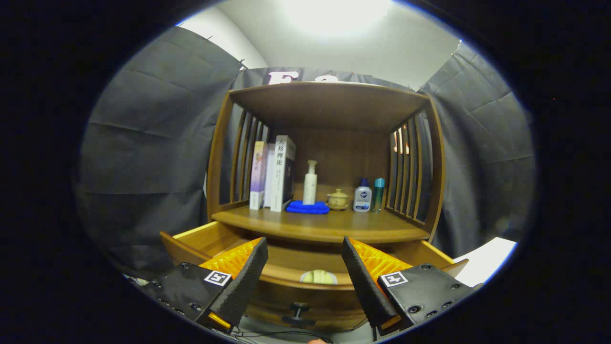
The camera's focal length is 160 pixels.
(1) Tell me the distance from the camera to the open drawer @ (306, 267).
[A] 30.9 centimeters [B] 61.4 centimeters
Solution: [A]
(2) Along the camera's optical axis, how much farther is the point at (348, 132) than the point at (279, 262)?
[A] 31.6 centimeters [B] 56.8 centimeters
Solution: [A]
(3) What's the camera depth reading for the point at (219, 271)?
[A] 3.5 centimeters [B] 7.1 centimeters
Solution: [B]
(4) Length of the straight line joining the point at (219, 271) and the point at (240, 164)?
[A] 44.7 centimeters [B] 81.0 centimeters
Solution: [A]
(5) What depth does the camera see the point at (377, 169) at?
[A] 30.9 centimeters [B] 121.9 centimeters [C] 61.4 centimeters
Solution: [C]
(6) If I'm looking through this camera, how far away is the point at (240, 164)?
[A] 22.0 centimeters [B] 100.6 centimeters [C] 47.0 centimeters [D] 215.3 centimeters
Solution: [C]
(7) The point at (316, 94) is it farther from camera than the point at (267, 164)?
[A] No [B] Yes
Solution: [A]
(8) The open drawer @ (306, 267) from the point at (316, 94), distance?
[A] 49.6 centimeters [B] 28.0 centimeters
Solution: [A]
